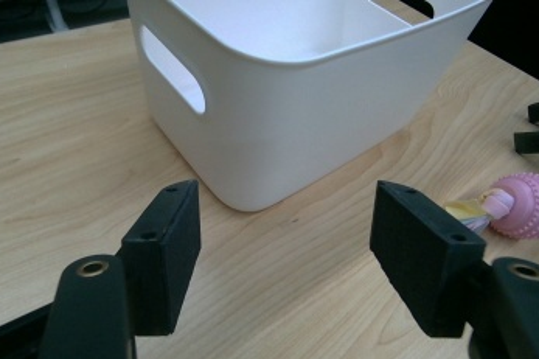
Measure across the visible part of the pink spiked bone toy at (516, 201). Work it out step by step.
True size ≈ 5.2 cm
Opposite edges: (511, 176), (524, 239)
Size in pixels = √((524 - 511)² + (239 - 176)²) = 64 px
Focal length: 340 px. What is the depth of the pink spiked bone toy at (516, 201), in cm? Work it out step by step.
Distance = focal length · true size / size in pixels = 340 · 5.2 / 64 = 27.6 cm
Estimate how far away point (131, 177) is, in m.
0.28
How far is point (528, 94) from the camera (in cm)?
45.5
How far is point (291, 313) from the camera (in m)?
0.24
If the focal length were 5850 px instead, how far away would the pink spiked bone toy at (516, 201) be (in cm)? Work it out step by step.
Distance = focal length · true size / size in pixels = 5850 · 5.2 / 64 = 475.3 cm
